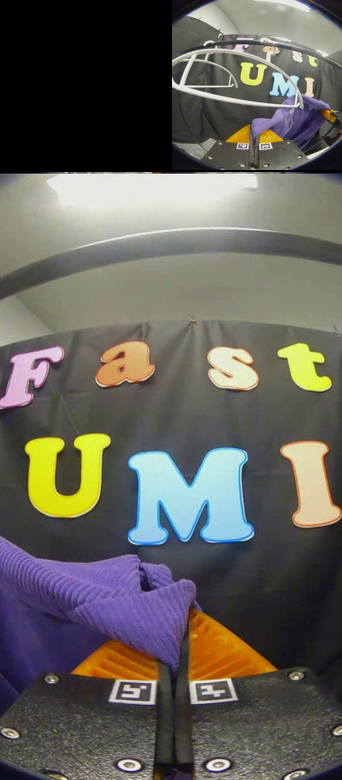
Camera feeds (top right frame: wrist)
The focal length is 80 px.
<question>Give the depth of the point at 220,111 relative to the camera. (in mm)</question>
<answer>762</answer>
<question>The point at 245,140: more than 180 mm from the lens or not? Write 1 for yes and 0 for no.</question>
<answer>0</answer>
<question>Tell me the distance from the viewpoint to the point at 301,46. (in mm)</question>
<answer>949</answer>
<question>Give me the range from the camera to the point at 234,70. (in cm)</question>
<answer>91.5</answer>
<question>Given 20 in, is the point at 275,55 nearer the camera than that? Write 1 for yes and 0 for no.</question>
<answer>0</answer>
